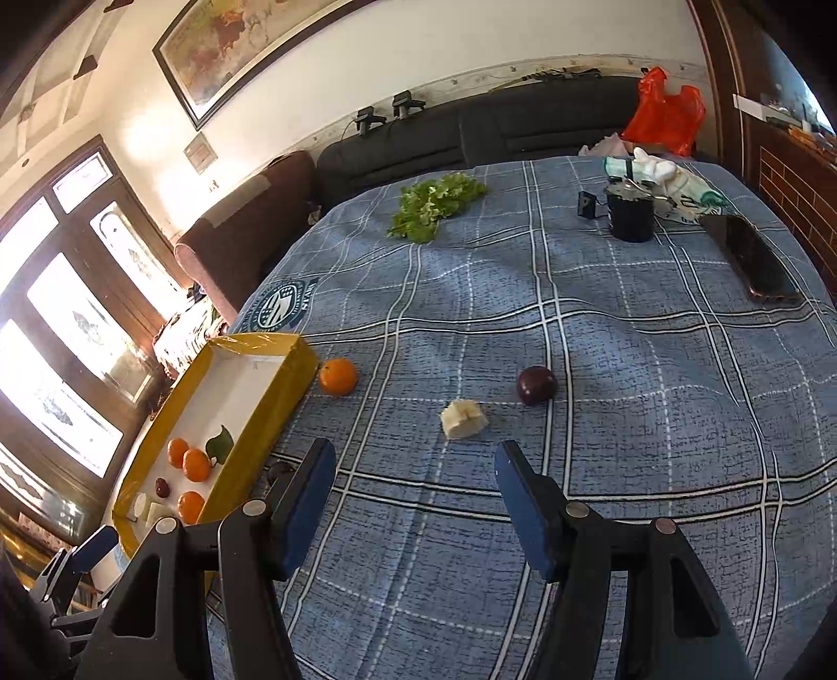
Given the blue plaid cloth and the dark plum, return the one closer to the camera.
=> blue plaid cloth
Looking at the pale cut fruit chunk, how wide is it? In cm, please. Digits only.
=> 2.9
What's the camera depth reading for the pale cut fruit chunk? In cm, please. Digits only.
=> 19.9
